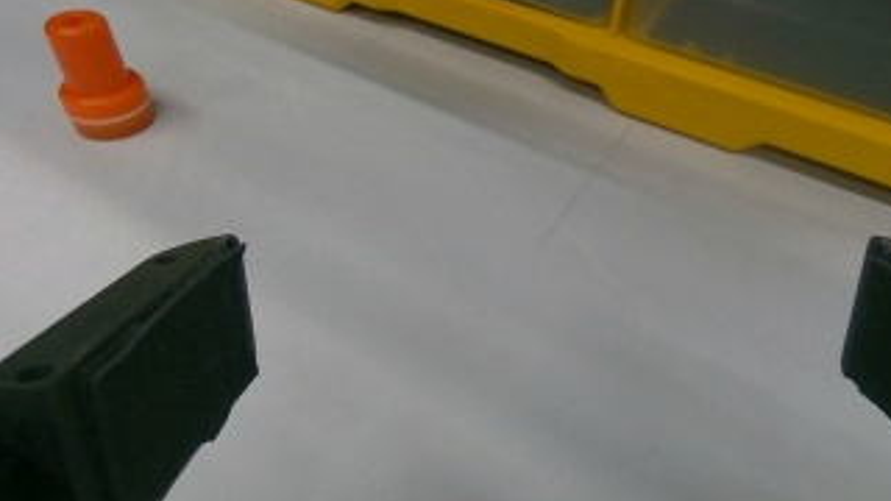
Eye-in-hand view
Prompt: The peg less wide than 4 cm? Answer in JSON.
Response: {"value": true}

